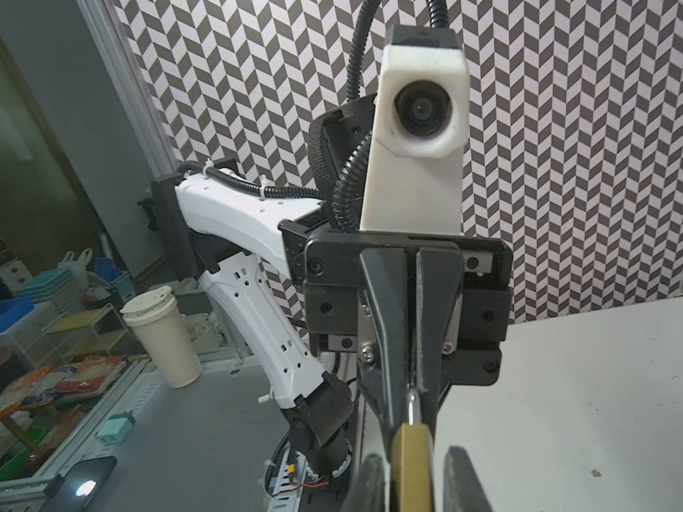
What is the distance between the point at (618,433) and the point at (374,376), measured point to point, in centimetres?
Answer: 52.3
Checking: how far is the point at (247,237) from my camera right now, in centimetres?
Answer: 37.9
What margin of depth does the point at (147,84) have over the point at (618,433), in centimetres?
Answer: 25.0
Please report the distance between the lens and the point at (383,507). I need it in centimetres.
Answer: 7.6
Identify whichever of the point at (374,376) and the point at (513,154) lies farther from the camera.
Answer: point at (513,154)
